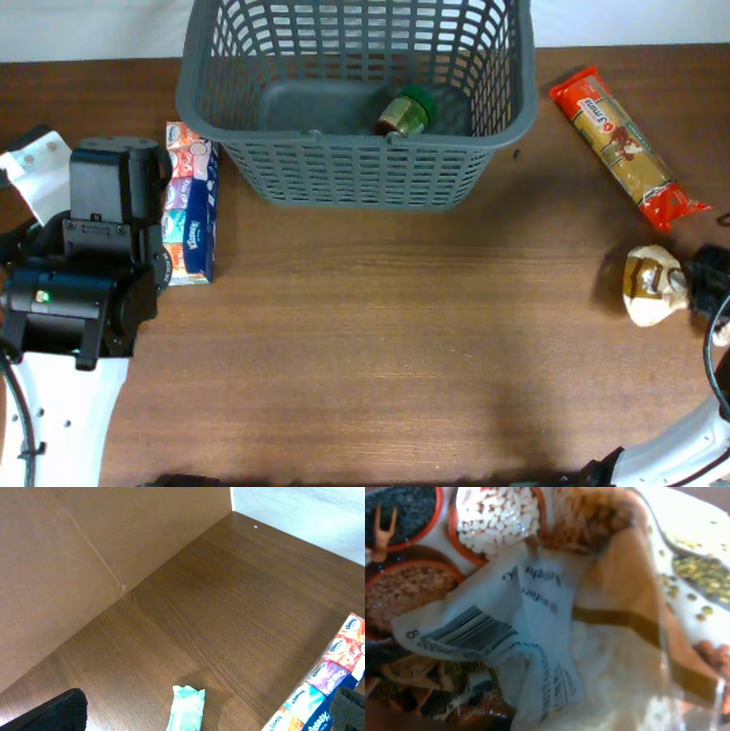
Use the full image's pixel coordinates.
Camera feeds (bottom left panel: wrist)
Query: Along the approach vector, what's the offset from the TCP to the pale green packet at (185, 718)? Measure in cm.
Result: about 20.4 centimetres
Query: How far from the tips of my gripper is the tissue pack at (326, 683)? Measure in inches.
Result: about 12.6 inches
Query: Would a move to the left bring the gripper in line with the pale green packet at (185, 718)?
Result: yes
